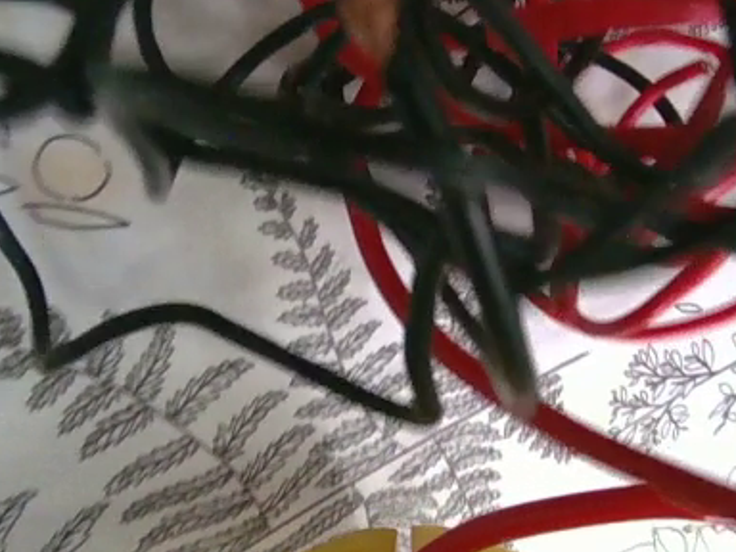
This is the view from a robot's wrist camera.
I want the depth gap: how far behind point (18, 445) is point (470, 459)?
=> The distance from the camera to point (470, 459) exceeds that to point (18, 445) by 1.0 inches.
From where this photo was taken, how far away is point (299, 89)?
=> Along the camera's viewing axis, point (299, 89) is 3.5 inches out.
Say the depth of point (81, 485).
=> The camera sees point (81, 485) at a depth of 3.4 inches.
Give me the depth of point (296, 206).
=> In camera coordinates, point (296, 206) has a depth of 3.6 inches.
